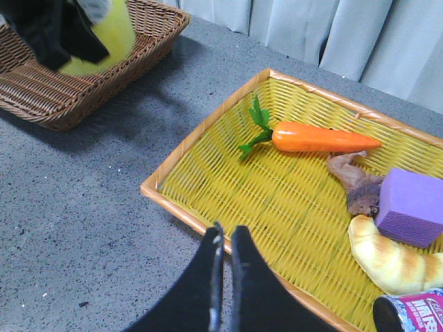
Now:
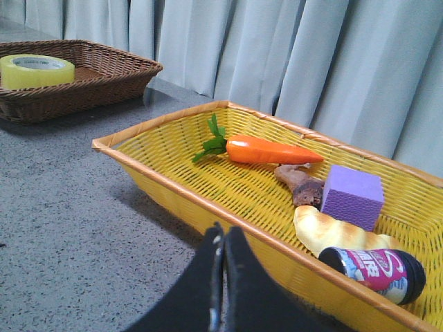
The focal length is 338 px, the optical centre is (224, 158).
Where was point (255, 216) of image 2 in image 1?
[308, 227]
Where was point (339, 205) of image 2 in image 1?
[398, 222]
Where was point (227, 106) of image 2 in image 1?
[269, 77]
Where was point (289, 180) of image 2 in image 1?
[343, 178]
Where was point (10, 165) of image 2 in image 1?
[66, 195]
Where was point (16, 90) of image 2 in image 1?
[50, 114]
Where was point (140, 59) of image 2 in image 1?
[163, 8]
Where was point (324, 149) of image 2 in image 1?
[382, 132]
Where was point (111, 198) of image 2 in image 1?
[166, 225]
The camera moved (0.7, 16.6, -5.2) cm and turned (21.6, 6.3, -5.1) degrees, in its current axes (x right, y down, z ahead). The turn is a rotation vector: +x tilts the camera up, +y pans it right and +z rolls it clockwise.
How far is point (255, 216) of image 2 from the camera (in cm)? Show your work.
Same point in image 1: (308, 227)
Lens distortion: small
Without the rotation = (308, 227) rotated by (-21.6, -6.3, 5.1) degrees = (266, 382)
Shift in y = 382 - 216 = 166 px
Pixels from centre = 382 - 158 = 224 px
Depth = (focal length * move down - pixels from centre * move ahead) / shift = (338 * 16.6 - 224 * (-5.2)) / 166 = (5610.8 - (-1164.8)) / 166 = 6775.6 / 166 = 40.8 cm
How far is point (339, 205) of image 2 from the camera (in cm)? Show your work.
Same point in image 1: (398, 222)
Lens distortion: small
Without the rotation = (398, 222) rotated by (-21.6, -6.3, 5.1) degrees = (364, 380)
Shift in y = 380 - 205 = 175 px
Pixels from centre = 380 - 158 = 222 px
Depth = (focal length * move down - pixels from centre * move ahead) / shift = (338 * 16.6 - 222 * (-5.2)) / 175 = (5610.8 - (-1154.4)) / 175 = 6765.2 / 175 = 38.7 cm
